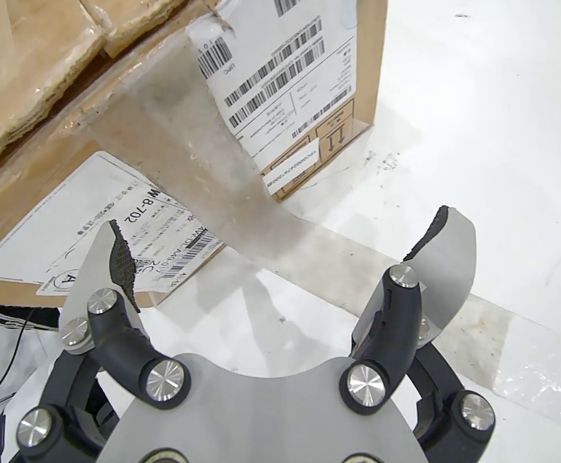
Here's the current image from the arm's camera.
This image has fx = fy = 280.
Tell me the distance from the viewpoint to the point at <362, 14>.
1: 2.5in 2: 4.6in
2: 4.6in
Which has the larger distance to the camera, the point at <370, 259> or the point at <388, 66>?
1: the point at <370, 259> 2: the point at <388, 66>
2: the point at <388, 66>
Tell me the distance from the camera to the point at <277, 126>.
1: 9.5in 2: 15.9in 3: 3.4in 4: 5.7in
4: 5.7in
